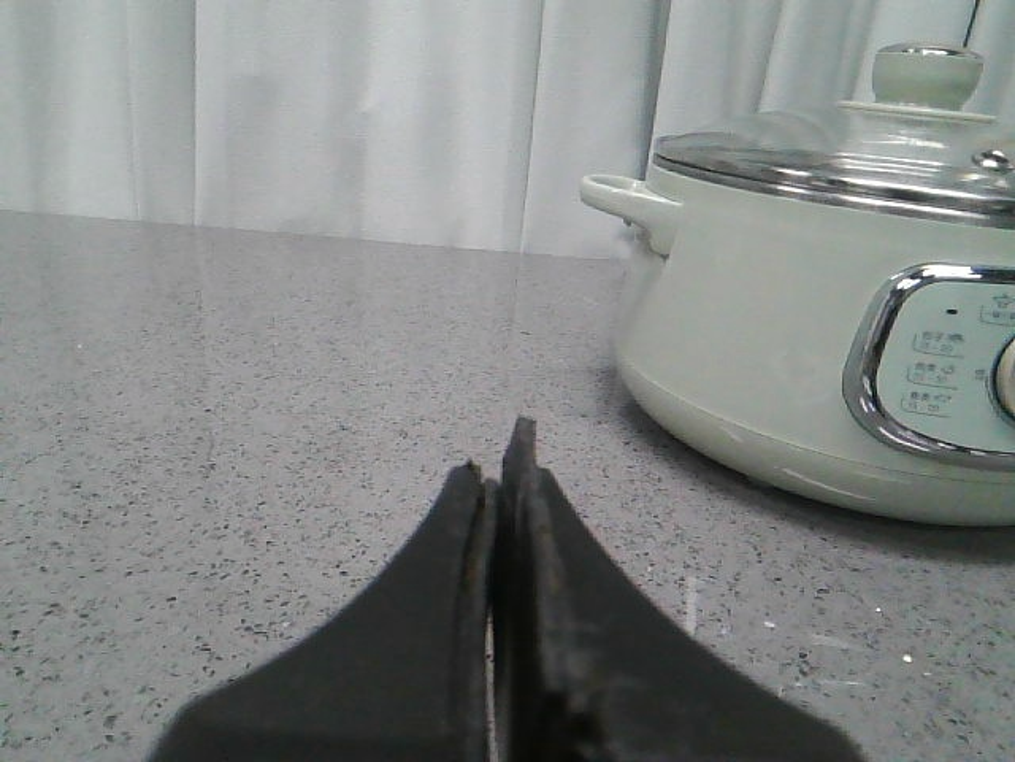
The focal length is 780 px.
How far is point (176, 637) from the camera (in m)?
0.23
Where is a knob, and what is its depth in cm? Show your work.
Position in the image: (928, 75)
Endpoints: (923, 105), (930, 44)
Span in pixels = √((930 - 923)² + (105 - 44)²) = 61 px
True span ≈ 2.6 cm
Depth = focal length × true span / span in pixels = 780 × 2.6 / 61 = 33.2 cm
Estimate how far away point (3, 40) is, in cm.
69.2
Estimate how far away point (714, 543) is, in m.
0.30
